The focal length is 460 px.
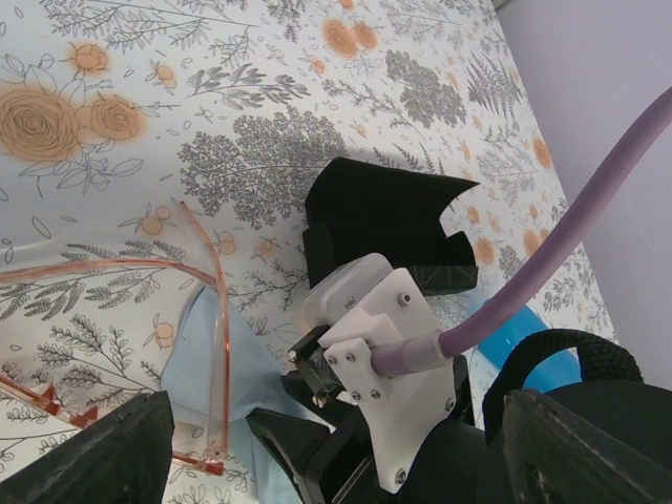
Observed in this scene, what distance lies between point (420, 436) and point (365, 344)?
53 mm

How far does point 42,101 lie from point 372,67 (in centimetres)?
29.7

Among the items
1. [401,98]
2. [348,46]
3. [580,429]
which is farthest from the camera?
[401,98]

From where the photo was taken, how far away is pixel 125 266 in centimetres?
24.4

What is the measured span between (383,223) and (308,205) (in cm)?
7.2

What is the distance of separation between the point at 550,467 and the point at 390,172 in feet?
0.886

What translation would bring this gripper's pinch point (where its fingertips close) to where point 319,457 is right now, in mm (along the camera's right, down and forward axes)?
(-7, 49, 88)

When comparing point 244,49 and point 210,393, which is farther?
point 244,49

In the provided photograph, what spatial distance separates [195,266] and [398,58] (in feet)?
1.087

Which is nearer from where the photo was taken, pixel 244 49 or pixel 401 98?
pixel 244 49

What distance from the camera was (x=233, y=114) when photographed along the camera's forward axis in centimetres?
32.0

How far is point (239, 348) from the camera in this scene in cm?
27.3

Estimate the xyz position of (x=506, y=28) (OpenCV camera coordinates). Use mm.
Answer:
(274, -359, 729)

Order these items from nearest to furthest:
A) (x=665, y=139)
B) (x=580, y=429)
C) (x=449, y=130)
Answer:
(x=580, y=429), (x=449, y=130), (x=665, y=139)

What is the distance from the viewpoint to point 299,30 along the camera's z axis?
390 millimetres

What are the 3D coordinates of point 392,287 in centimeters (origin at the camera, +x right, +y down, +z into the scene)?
(2.1, 1.3, 17.4)

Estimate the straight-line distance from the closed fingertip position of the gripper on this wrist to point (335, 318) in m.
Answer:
0.068

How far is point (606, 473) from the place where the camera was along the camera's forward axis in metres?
0.061

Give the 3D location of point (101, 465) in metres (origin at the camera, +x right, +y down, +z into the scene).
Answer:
(-0.036, 0.032, 0.068)

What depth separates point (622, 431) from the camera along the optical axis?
9.7cm

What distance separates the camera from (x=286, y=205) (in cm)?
32.6

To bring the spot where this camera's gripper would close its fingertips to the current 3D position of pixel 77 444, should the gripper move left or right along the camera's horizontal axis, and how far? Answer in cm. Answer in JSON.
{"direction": "left", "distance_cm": 4.0}

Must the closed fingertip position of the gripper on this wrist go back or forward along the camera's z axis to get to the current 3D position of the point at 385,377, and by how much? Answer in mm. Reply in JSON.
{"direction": "forward", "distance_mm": 68}

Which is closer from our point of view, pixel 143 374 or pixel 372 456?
pixel 372 456

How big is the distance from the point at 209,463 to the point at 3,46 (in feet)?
0.812

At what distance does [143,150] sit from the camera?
0.269m

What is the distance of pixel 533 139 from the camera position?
0.641 metres
